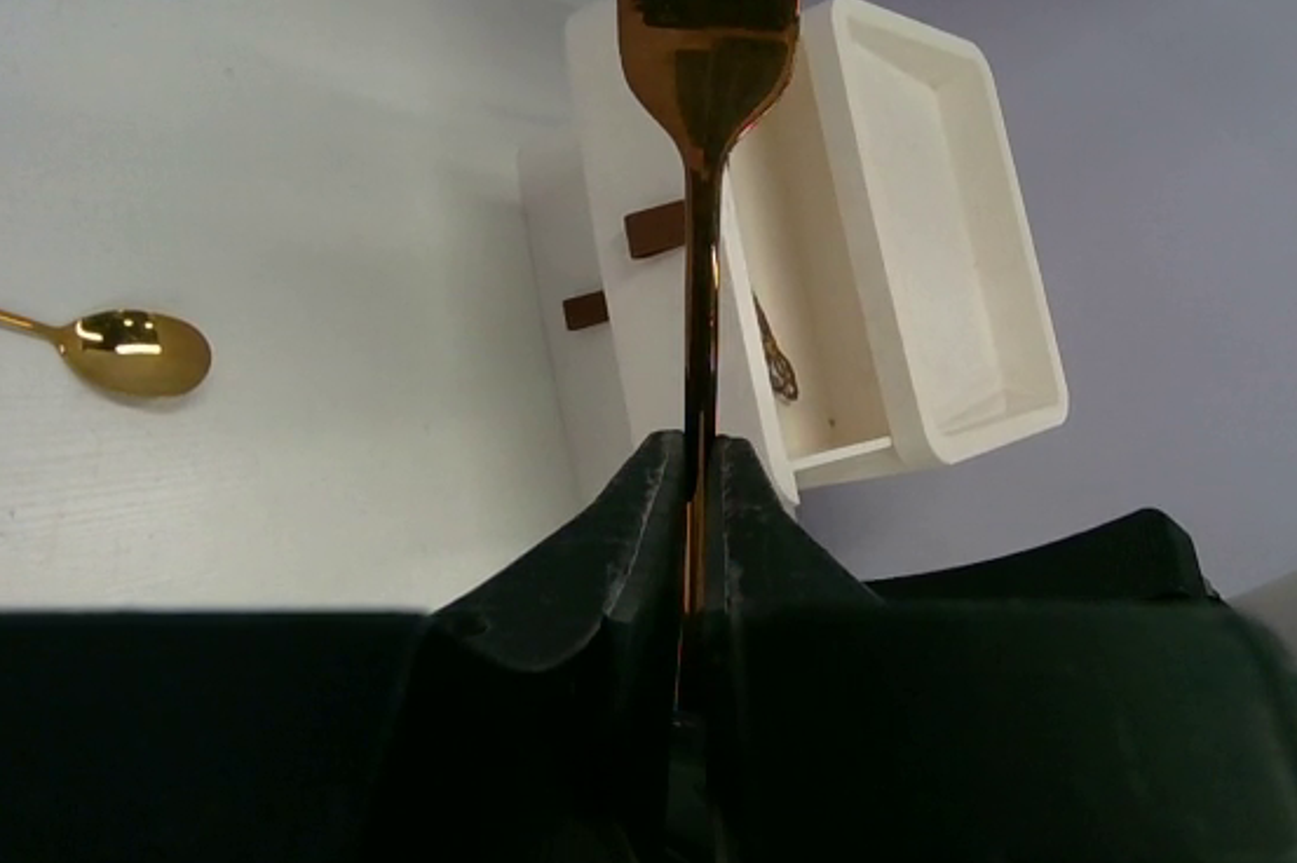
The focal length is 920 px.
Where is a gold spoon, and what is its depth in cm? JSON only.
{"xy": [130, 352], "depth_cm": 38.4}
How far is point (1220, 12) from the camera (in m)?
0.694
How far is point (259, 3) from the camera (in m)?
0.494
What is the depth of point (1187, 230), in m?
0.705
